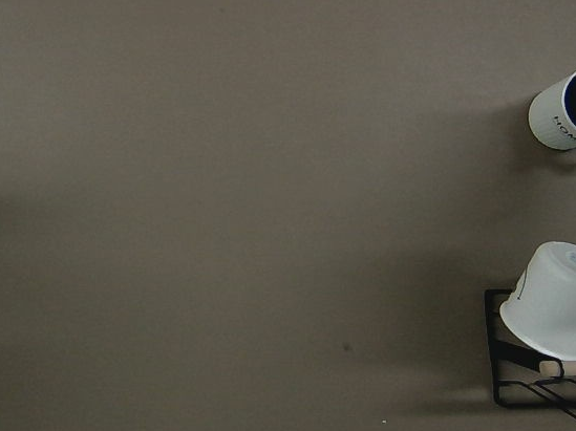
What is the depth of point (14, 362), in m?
0.837
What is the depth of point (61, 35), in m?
0.877
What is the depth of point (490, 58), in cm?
87.5
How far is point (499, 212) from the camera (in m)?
0.848
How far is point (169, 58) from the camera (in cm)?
87.6
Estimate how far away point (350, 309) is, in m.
0.841
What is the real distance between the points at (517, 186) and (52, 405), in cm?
60.0
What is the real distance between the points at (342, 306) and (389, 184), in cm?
15.5
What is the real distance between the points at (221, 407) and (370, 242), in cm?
25.8
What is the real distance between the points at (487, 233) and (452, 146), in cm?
11.0
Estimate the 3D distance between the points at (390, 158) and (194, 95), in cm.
24.6
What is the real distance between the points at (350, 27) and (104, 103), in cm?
31.3
